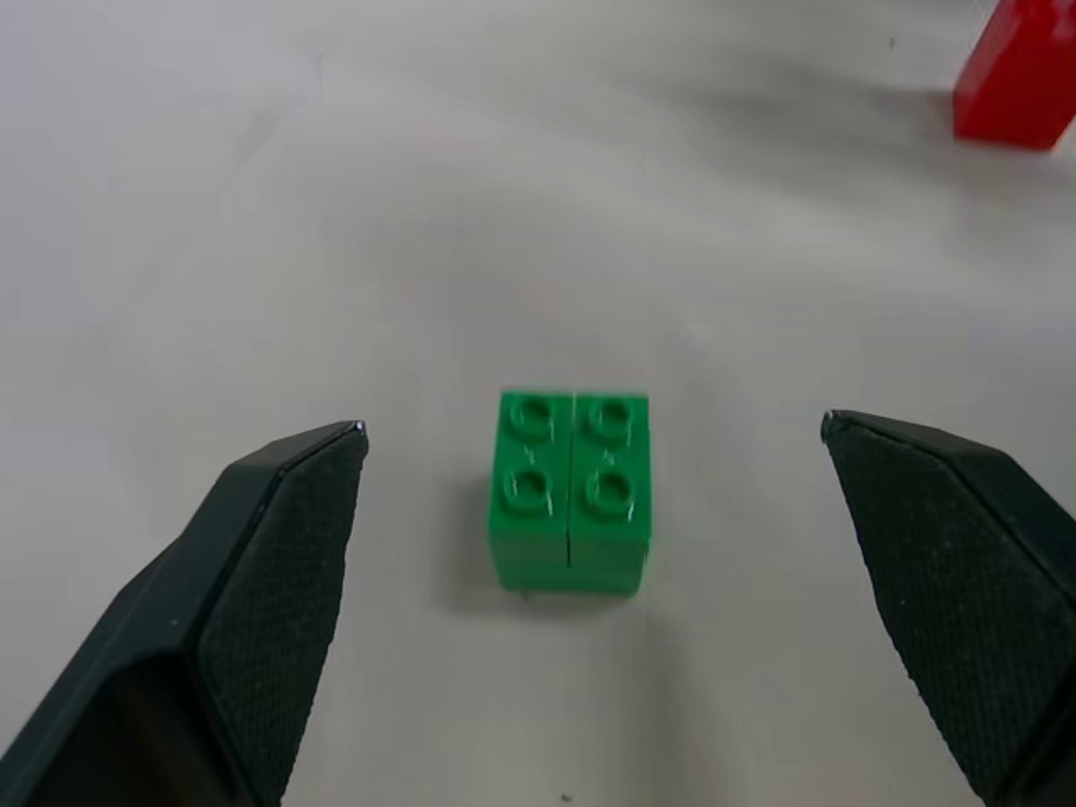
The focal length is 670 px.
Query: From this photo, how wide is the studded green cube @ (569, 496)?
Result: 3.1 cm.
